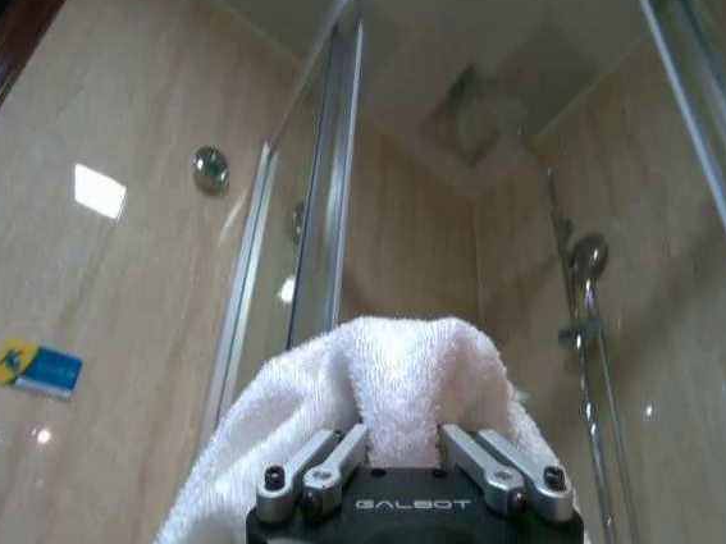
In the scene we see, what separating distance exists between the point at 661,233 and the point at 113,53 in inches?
56.28

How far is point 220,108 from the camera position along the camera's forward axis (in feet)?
3.884

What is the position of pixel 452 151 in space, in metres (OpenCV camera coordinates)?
(0.331, -0.335, 1.536)

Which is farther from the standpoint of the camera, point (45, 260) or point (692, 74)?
point (45, 260)

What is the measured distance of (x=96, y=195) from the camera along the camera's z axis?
92.5 cm

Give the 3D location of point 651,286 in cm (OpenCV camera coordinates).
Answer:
(72.7, 2.7, 101.7)

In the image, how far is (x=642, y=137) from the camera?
1148mm

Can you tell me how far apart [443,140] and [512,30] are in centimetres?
36.3

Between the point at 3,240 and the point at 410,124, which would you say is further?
the point at 410,124

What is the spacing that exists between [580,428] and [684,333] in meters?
0.296

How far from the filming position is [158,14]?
117.4 centimetres

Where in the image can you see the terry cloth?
(401, 380)

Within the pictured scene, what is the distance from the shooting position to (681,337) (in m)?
0.923

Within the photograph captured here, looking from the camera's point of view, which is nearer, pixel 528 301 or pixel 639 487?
pixel 639 487

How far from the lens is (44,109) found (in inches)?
36.58

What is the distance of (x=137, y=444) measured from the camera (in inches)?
31.66

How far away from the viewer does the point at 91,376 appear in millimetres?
802

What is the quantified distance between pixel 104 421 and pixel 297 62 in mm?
982
